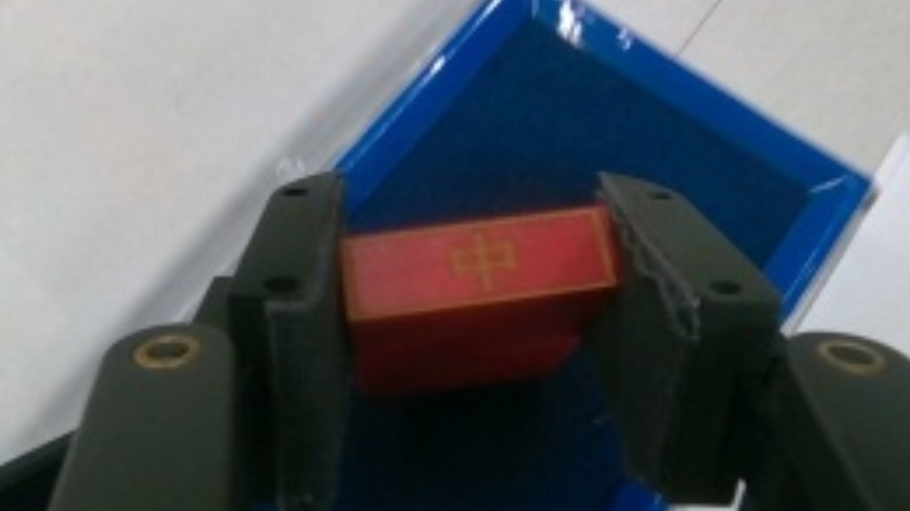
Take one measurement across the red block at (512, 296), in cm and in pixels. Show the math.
True size ≈ 3.5 cm
Endpoints: (349, 318), (617, 283)
Size in the image = √((617 − 349)² + (318 − 283)²) = 270 px
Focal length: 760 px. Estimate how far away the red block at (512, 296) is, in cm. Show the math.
Distance = focal length × true size / size in the image = 760 × 3.5 / 270 = 9.9 cm
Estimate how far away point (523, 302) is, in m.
0.098
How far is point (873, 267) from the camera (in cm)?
15.5
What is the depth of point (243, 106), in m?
0.164
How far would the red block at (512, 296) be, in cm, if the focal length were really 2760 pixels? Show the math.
Distance = focal length × true size / size in the image = 2760 × 3.5 / 270 = 35.8 cm
